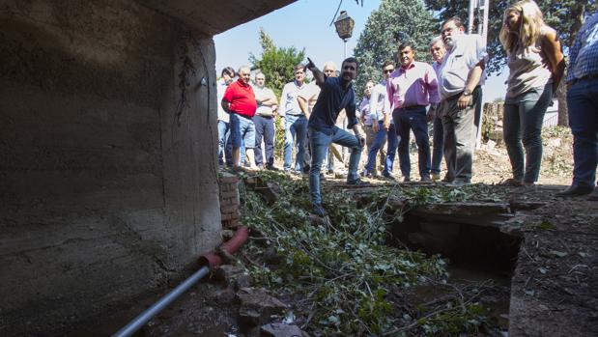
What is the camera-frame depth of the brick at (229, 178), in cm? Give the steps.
Edges: (219, 177), (238, 179)
Actual size parallel to the image plane ≈ 18.1 cm
Size in the image = √((238 − 219)² + (179 − 177)²) = 19 px
Focal length ≈ 330 px
Distance from the camera = focal length × actual size / size in the image = 330 × 18.1 / 19 = 314.4 cm
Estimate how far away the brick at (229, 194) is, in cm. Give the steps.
Edges: (220, 195), (239, 193)
Actual size parallel to the image plane ≈ 18.9 cm
Size in the image = √((239 − 220)² + (195 − 193)²) = 19 px
Distance from the camera = focal length × actual size / size in the image = 330 × 18.9 / 19 = 328.3 cm
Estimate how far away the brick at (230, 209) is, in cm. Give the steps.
Edges: (220, 209), (239, 209)
Actual size parallel to the image plane ≈ 18.8 cm
Size in the image = 239 − 220 = 19 px
Distance from the camera = focal length × actual size / size in the image = 330 × 18.8 / 19 = 326.5 cm
